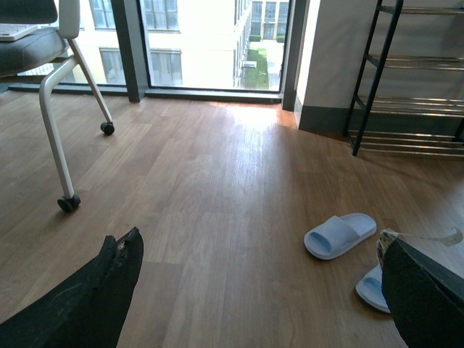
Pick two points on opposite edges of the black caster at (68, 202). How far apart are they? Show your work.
Physical size ≈ 6.0 cm
Opposite edges: (61, 208), (77, 195)
Apparent size = √((77 − 61)² + (208 − 195)²) = 21 px
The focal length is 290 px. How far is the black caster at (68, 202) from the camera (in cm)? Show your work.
Distance from the camera = focal length × physical size ÷ apparent size = 290 × 6.0 ÷ 21 = 82.9 cm
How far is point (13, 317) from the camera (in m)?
0.063
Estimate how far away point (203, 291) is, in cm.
65.3
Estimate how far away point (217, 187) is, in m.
0.973
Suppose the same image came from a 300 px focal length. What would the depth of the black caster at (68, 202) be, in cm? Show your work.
Distance from the camera = focal length × physical size ÷ apparent size = 300 × 6.0 ÷ 21 = 85.7 cm
